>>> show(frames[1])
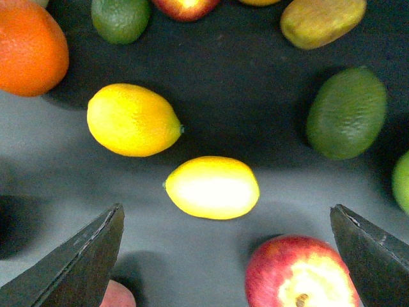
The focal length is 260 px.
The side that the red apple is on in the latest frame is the right.
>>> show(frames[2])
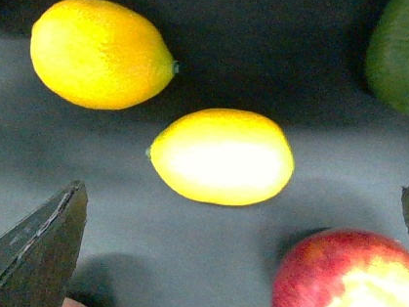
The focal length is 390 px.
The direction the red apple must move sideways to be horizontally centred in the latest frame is left.
